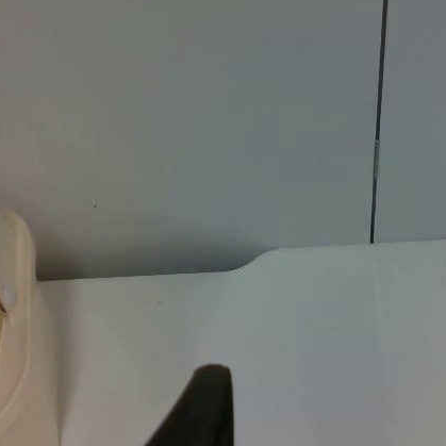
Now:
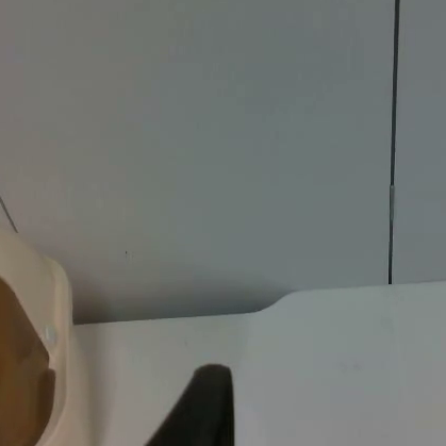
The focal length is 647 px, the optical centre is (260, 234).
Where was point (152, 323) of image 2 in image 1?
[124, 280]
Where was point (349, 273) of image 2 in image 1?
[330, 231]
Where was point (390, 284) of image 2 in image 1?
[372, 242]
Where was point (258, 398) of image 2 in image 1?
[232, 360]
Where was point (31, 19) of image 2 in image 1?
out of view
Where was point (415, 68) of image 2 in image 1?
[406, 13]
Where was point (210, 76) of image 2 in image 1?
[184, 15]
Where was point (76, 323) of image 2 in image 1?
[39, 279]
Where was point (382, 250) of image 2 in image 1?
[365, 208]
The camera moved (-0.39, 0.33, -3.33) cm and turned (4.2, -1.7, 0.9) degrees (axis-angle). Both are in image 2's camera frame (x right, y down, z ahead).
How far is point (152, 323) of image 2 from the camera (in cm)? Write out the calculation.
Same point in image 1: (124, 280)
Lens distortion: small
Without the rotation = (124, 280) rotated by (-4.2, 1.7, -0.9) degrees = (144, 330)
Disparity in x = 144 - 152 = -8 px, too small to triangulate
Depth: about 75.1 cm
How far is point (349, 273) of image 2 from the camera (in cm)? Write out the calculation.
Same point in image 1: (330, 231)
Lens distortion: small
Without the rotation = (330, 231) rotated by (-4.2, 1.7, -0.9) degrees = (350, 277)
Disparity in y = 277 - 273 = 4 px, too small to triangulate
Depth: about 74.2 cm
